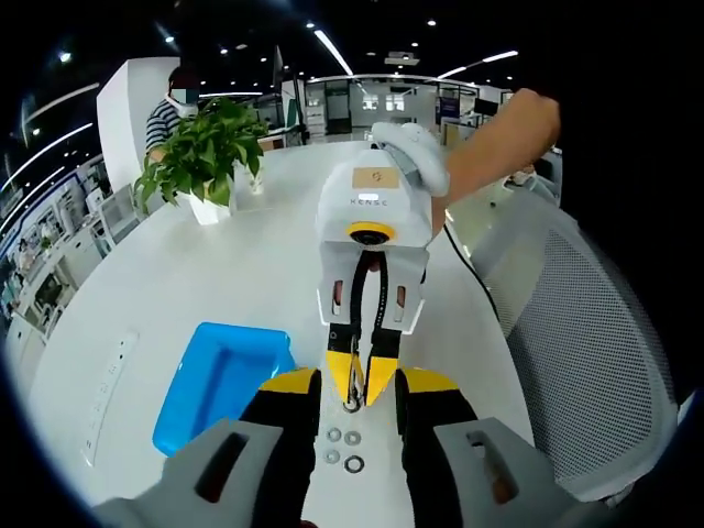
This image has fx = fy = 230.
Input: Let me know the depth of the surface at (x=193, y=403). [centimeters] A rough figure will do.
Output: 18cm or so.
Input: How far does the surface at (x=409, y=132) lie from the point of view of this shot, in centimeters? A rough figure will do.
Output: About 12cm from the camera.
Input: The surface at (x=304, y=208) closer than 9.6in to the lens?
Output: no
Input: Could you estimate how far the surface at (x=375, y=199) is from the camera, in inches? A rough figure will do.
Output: Estimated at 4in.
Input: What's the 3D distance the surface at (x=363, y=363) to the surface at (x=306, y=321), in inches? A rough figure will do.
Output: Somewhere around 4in.
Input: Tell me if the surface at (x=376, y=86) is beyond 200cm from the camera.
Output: yes
